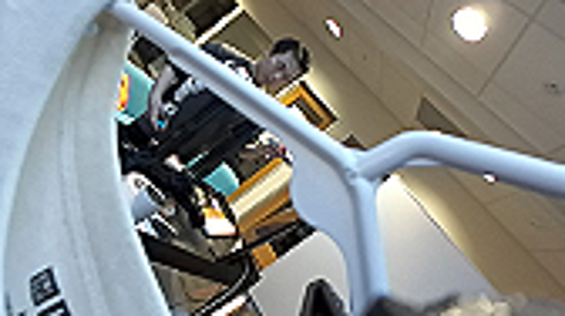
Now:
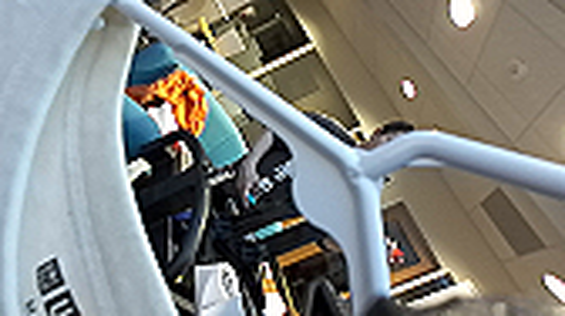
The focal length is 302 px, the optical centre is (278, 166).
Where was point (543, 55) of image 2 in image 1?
out of view
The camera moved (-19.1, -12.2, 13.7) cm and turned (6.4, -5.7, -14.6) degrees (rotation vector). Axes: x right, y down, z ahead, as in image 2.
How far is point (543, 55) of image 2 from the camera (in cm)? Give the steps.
In image 1: out of view, so can't triangulate
Depth ~ 189.4 cm
